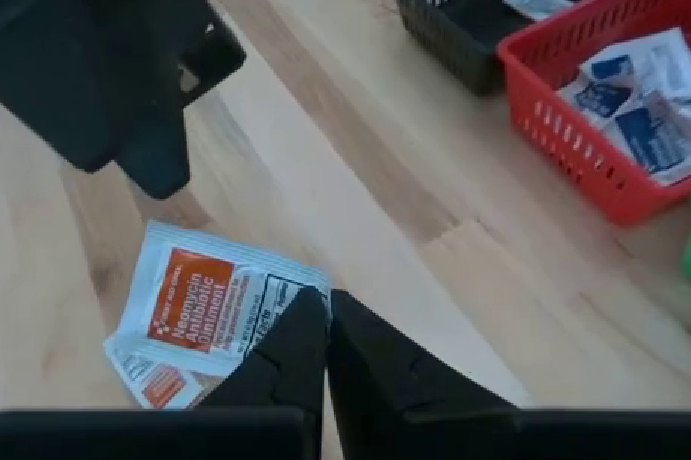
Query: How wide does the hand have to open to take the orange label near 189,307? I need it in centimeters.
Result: 1.5 cm, roughly.
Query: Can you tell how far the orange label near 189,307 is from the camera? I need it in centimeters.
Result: Its depth is about 11.0 cm.
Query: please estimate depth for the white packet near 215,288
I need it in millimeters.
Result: It's 110 mm away.
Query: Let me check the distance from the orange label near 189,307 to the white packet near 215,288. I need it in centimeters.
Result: They're about 0.7 cm apart.
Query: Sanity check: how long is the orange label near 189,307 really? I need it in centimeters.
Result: I'd put the orange label near 189,307 at 2.1 cm.
